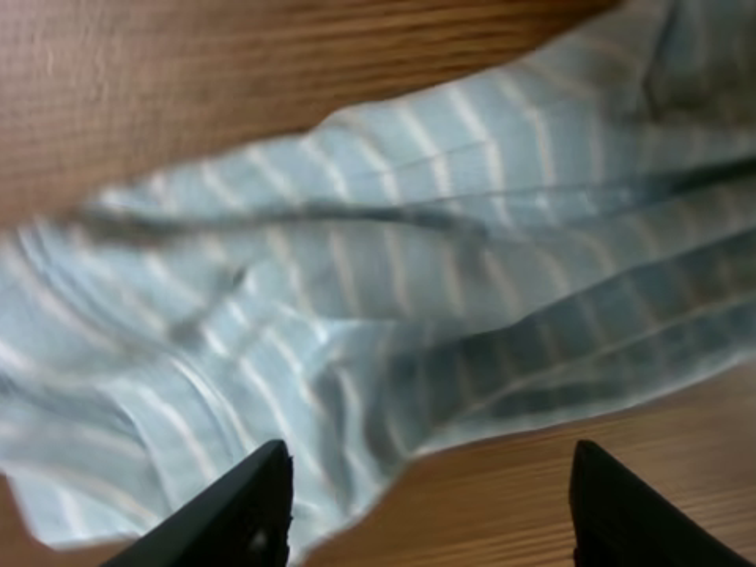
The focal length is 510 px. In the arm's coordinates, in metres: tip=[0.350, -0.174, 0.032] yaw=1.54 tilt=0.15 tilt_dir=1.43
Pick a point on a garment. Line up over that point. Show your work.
Garment: pixel (446, 273)
Spot straight below the gripper: (410, 349)
Gap right in the picture ≈ 0.008 m
Gap up in the picture ≈ 0.022 m
Picture right, in the arm's axes = (cos(yaw), sin(yaw)) = (cos(1.54), sin(1.54)) = (0.031, 1.000)
Picture up, in the arm's axes = (-sin(yaw), cos(yaw)) = (-1.000, 0.031)
Move = gap right · picture right + gap up · picture up = 0.008 · (0.031, 1.000) + 0.022 · (-1.000, 0.031) = (-0.022, 0.009) m
New position = tip + move = (0.350, -0.174) + (-0.022, 0.009) = (0.328, -0.165) m
Distance to move = √((-0.022)² + 0.009²) = 0.024 m
Lined up before moving (within 0.02 m)? 0.024 ≥ 0.02, so no
